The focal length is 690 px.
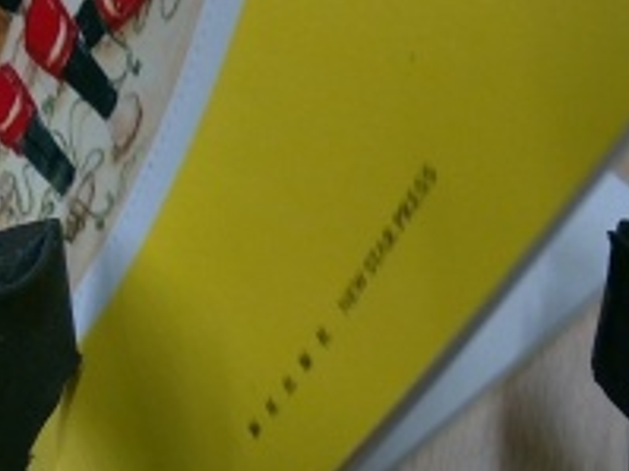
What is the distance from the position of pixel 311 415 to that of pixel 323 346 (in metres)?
0.010

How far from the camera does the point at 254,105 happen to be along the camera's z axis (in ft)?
0.318

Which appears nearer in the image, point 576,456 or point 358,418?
point 358,418

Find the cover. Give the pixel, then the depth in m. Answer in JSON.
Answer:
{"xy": [380, 137], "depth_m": 0.088}

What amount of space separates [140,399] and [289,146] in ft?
0.149

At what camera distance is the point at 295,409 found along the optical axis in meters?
0.094

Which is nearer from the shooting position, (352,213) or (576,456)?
(352,213)

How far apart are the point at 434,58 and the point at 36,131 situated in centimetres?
7.0

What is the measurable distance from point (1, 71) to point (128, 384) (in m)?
0.060

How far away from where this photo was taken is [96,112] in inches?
4.39

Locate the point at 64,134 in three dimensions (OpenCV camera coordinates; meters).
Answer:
(-0.042, -0.017, 0.114)

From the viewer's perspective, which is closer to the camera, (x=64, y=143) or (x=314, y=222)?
(x=314, y=222)

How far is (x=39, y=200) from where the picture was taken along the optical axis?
11.3 centimetres

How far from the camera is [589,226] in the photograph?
0.133 m

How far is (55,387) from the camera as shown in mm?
84

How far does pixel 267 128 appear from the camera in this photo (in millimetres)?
96

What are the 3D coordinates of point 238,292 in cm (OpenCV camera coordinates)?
(-1.1, 0.8, 9.7)

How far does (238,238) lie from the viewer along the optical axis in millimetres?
97
